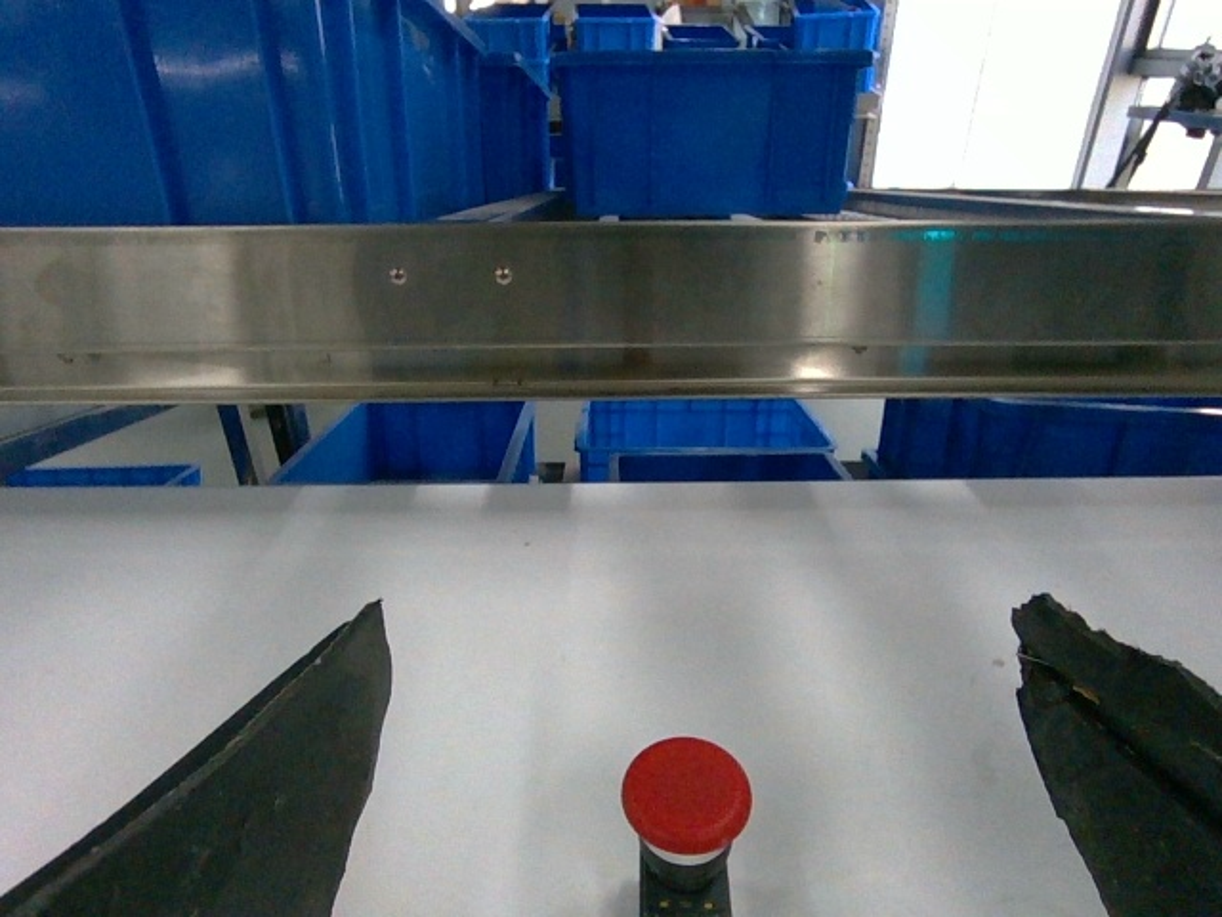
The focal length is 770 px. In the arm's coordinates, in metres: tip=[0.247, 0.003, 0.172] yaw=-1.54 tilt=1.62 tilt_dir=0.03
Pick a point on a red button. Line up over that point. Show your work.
Red button: at (686, 795)
Where the gripper would land: below the picture
Error right in the picture ~ 0.007 m
Error up in the picture ~ 0.080 m
Picture right, in the arm's axes = (cos(yaw), sin(yaw)) = (cos(-1.54), sin(-1.54)) = (0.031, -1.000)
Picture up, in the arm's axes = (-sin(yaw), cos(yaw)) = (1.000, 0.031)
Move = error right * picture right + error up * picture up = 0.007 * (0.031, -1.000) + 0.080 * (1.000, 0.031) = (0.080, -0.005) m
Target = tip + move = (0.247, 0.003) + (0.080, -0.005) = (0.327, -0.002) m
Length of the move = sqrt(0.080**2 + (-0.005)**2) = 0.080 m
Lined up already (within 0.02 m)? 0.080 >= 0.02, so no
